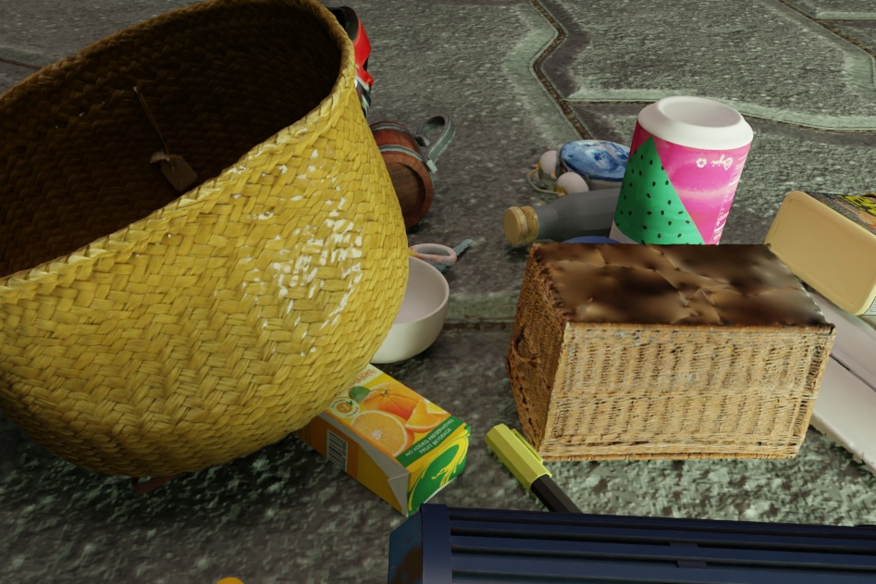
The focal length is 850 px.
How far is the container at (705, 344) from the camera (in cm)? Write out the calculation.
Endpoints: (508, 350), (830, 350)
True size ≈ 22.5 cm
Size in the image = 830 - 508 = 322 px
Distance from the camera = focal length * true size / size in the image = 850 * 22.5 / 322 = 59.4 cm
